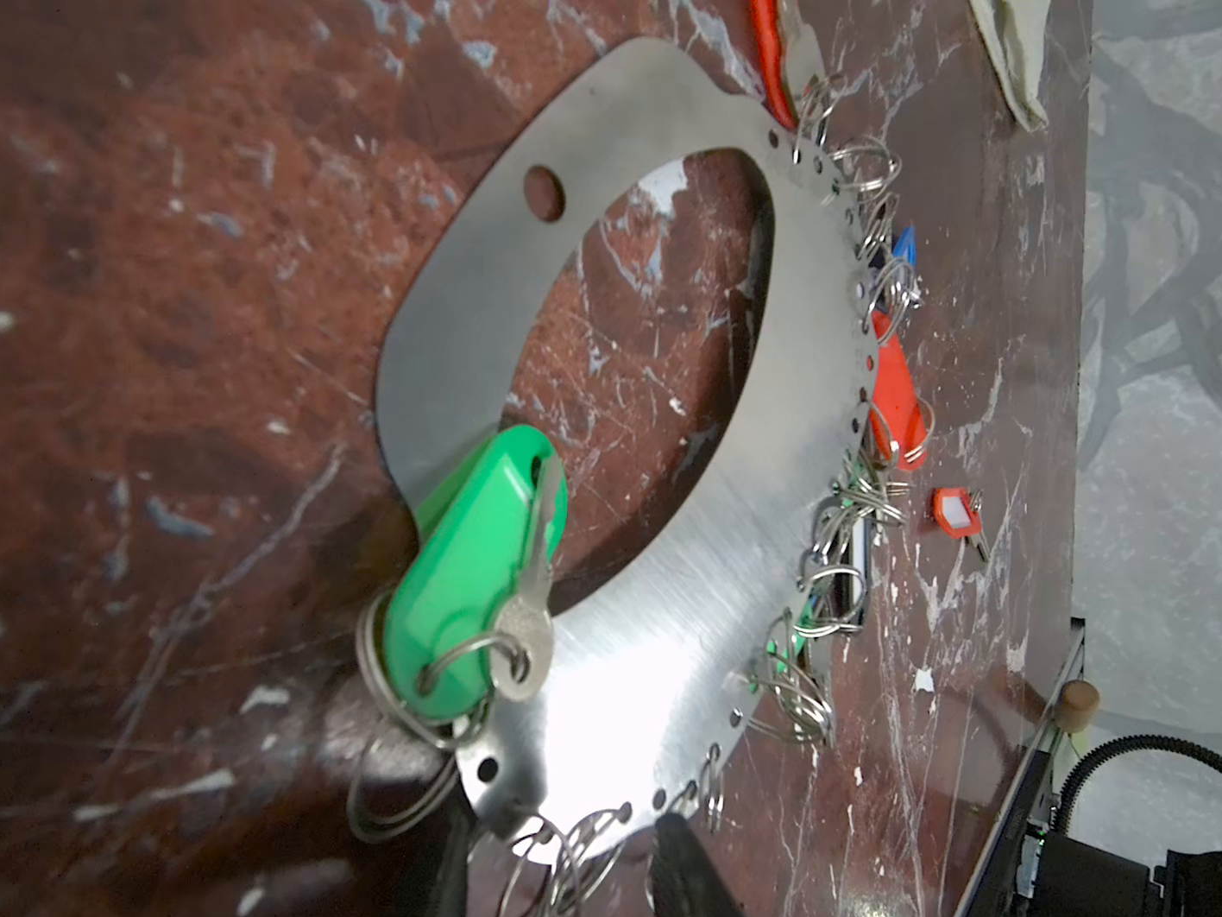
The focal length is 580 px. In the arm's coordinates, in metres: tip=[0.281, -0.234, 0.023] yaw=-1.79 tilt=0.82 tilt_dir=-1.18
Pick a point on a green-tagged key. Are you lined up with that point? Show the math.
Green-tagged key: pixel (470, 575)
Spot straight below the gripper: (521, 828)
Offset right in the image ~ -0.013 m
Offset up in the image ~ 0.043 m
Image right, in the arm's axes = (cos(yaw), sin(yaw)) = (cos(-1.79), sin(-1.79)) = (-0.217, -0.976)
Image up, in the arm's axes = (-sin(yaw), cos(yaw)) = (0.976, -0.217)
Move = offset right * image right + offset up * image up = -0.013 * (-0.217, -0.976) + 0.043 * (0.976, -0.217) = (0.045, 0.003) m
Target = tip + move = (0.281, -0.234) + (0.045, 0.003) = (0.326, -0.231) m
Length of the move = sqrt(0.045**2 + 0.003**2) = 0.045 m
Lined up (within 0.02 m)? 0.045 >= 0.02, so no
